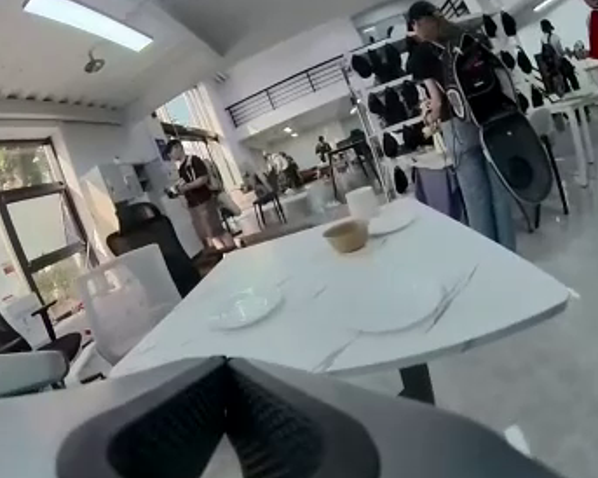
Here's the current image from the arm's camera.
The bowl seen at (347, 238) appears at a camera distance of 0.61 m.
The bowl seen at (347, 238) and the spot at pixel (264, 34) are 3.58 m apart.
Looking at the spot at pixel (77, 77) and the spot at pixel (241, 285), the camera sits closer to the spot at pixel (241, 285).
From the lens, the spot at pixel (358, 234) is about 0.61 m away.
